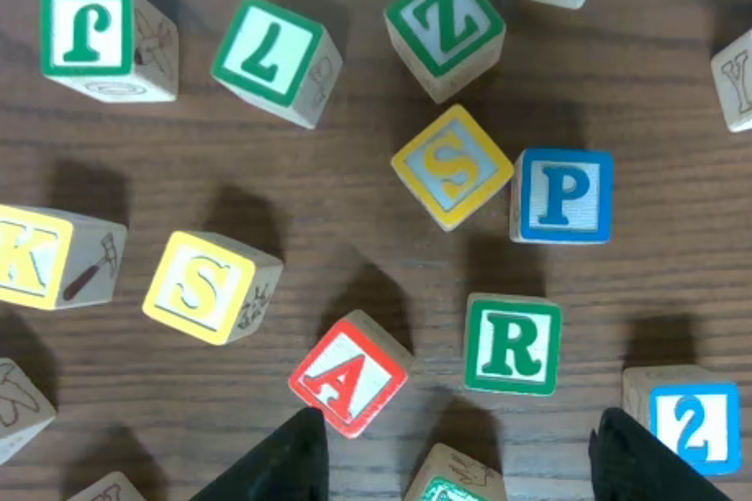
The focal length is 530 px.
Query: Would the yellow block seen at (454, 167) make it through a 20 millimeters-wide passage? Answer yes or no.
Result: no
